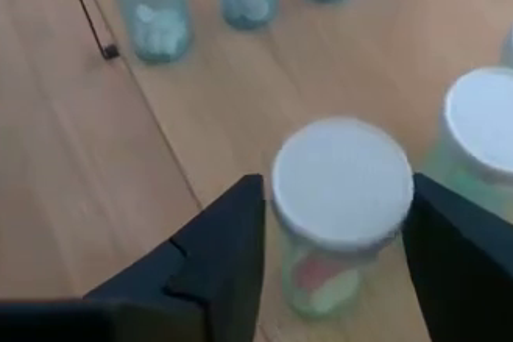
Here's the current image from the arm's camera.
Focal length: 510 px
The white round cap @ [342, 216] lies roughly 2.1cm from the fingertips.
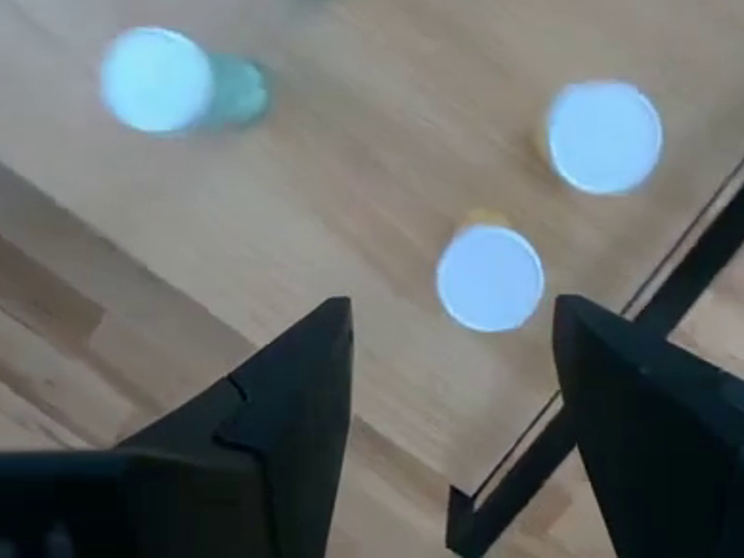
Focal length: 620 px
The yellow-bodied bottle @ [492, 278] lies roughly 4.4cm from the fingertips.
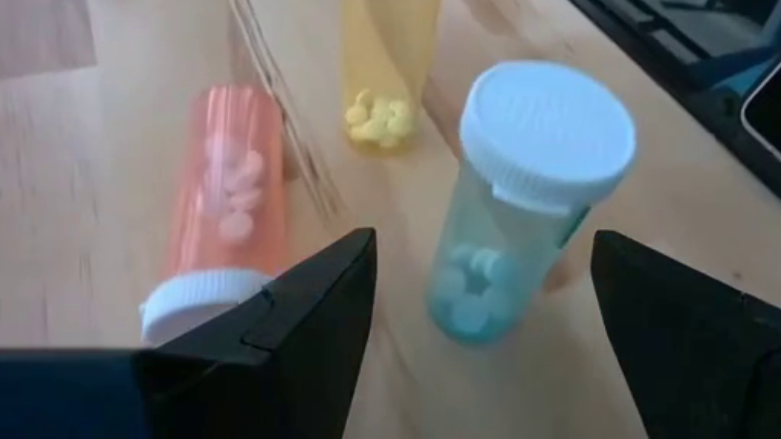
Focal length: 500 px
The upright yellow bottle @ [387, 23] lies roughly 5.8cm from the fingertips.
